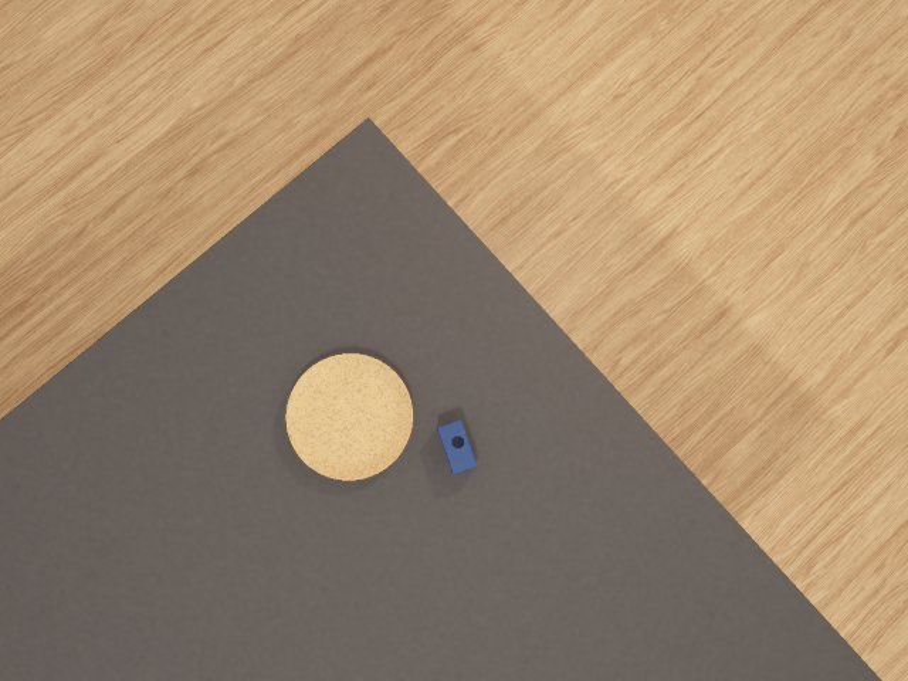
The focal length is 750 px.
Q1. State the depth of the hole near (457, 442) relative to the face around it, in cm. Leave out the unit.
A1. 2.2

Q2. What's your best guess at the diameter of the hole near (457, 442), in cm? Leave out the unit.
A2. 1.7

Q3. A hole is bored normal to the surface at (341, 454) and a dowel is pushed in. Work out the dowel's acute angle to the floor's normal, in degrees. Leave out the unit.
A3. 1

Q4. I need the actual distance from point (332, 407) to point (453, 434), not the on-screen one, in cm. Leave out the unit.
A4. 16.9

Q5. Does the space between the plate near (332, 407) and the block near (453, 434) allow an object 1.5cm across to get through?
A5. Yes

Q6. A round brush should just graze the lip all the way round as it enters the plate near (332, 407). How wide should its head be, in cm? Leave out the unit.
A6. 16.7

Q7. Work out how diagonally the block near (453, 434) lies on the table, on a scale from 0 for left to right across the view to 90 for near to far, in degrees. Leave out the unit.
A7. 71

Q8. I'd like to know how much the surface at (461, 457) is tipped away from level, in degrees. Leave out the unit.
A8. 0

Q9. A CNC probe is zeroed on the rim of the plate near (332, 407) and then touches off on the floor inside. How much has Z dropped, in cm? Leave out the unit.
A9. 1.2

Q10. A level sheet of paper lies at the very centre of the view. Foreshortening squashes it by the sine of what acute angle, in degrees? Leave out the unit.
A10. 82

